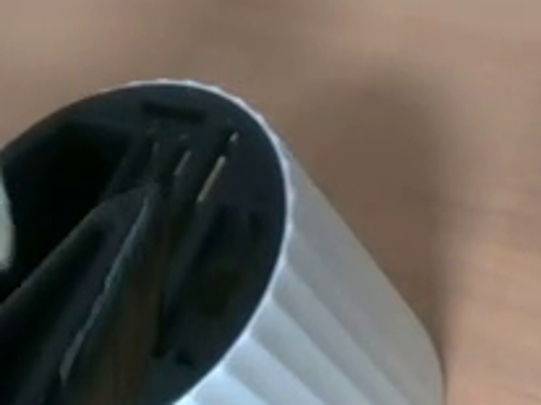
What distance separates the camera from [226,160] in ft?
0.946

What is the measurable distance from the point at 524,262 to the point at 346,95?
0.561 ft

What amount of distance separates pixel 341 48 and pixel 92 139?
0.283 meters

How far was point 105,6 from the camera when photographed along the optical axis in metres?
0.692

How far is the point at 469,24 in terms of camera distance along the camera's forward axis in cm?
53.8

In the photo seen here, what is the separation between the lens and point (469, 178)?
1.569 feet

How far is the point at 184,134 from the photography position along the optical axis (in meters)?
0.300

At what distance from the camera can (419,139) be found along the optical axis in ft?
1.660

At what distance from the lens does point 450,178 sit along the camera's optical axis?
483 mm

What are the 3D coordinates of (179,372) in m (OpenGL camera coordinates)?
(-0.025, -0.048, -0.251)

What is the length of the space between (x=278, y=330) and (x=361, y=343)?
0.064 meters

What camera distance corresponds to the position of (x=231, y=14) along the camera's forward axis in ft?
2.065

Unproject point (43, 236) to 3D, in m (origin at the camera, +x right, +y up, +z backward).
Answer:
(-0.079, -0.012, -0.324)

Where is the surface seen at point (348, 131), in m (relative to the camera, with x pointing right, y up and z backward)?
(0.049, 0.043, -0.531)

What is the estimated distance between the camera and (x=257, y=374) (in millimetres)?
261
